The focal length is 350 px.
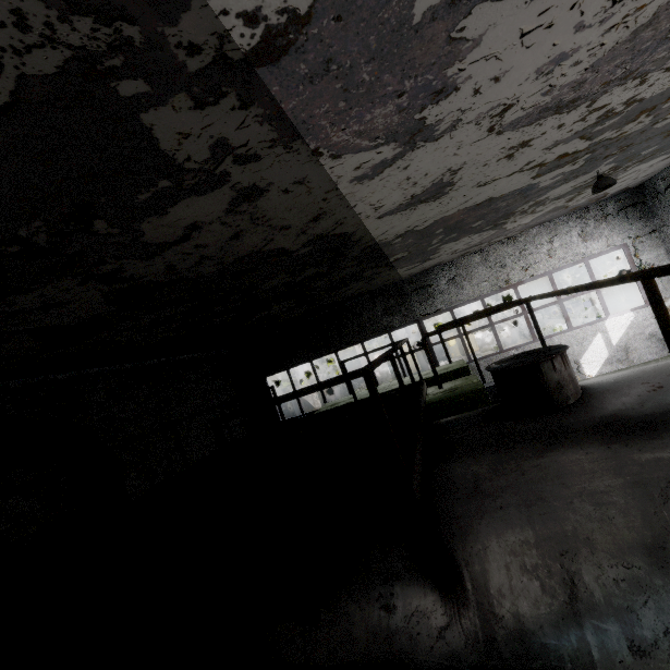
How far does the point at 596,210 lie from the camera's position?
43.2 feet

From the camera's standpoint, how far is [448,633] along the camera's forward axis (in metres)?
2.32

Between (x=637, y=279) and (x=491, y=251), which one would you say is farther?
(x=491, y=251)

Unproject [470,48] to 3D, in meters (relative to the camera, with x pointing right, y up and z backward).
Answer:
(1.14, 2.42, -2.95)

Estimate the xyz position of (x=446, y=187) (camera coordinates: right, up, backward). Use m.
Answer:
(1.91, 2.53, -6.00)

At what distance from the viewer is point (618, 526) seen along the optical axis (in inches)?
88.8

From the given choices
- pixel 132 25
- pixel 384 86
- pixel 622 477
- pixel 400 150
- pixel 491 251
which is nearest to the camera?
pixel 132 25

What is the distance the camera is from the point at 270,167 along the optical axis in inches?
142

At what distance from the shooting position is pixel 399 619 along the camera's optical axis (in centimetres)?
246

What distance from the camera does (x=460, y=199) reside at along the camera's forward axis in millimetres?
6929

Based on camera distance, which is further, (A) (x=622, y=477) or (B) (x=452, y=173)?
(B) (x=452, y=173)

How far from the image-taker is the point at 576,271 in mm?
19033

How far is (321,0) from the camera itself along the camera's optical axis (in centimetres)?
212

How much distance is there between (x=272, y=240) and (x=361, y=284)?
728 cm

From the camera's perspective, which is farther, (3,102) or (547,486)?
(547,486)

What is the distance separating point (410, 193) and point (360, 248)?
2.31m

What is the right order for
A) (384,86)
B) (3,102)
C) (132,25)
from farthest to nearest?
(384,86)
(3,102)
(132,25)

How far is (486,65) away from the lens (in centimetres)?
325

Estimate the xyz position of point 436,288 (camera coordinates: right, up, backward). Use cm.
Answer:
(431, 200, -1483)

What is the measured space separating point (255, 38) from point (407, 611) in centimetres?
398

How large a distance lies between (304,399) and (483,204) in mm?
17892

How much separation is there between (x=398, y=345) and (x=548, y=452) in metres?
1.76

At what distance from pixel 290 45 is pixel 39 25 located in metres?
1.37
